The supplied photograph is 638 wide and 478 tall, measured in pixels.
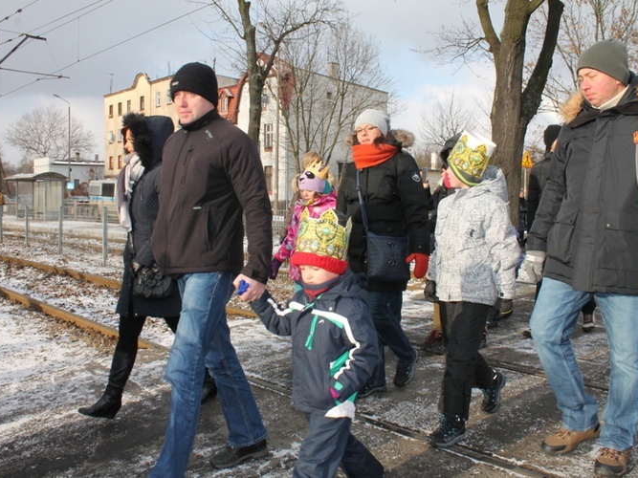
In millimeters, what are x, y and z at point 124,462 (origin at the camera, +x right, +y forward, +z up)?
(-1043, 3197, -1200)

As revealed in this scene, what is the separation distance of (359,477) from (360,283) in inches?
47.6

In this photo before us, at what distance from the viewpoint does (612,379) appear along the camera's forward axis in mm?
3151

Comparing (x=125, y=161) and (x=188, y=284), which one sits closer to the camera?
(x=188, y=284)

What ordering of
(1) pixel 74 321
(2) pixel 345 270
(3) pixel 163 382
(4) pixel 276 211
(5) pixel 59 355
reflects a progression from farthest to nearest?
1. (4) pixel 276 211
2. (1) pixel 74 321
3. (5) pixel 59 355
4. (3) pixel 163 382
5. (2) pixel 345 270

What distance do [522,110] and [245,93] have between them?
35635 mm

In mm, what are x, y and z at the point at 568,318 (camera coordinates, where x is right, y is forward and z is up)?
(1352, 3238, -433)

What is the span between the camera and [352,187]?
14.5 feet

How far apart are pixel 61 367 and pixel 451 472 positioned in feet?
11.5

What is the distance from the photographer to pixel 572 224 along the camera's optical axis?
318 centimetres

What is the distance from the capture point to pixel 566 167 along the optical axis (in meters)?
3.33

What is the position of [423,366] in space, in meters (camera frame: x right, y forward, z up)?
(0.87, 4.97, -1.06)

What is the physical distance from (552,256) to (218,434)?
7.18ft

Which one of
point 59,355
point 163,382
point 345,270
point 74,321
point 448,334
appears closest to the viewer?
point 345,270

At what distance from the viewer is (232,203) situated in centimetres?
307

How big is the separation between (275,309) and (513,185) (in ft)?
28.3

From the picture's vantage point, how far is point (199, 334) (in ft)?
9.55

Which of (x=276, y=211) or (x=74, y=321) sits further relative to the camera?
(x=276, y=211)

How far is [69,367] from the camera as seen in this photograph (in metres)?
4.91

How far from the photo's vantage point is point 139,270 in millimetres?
3695

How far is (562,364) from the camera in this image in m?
3.24

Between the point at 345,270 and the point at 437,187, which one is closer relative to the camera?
the point at 345,270

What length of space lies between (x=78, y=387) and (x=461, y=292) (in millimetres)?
2871
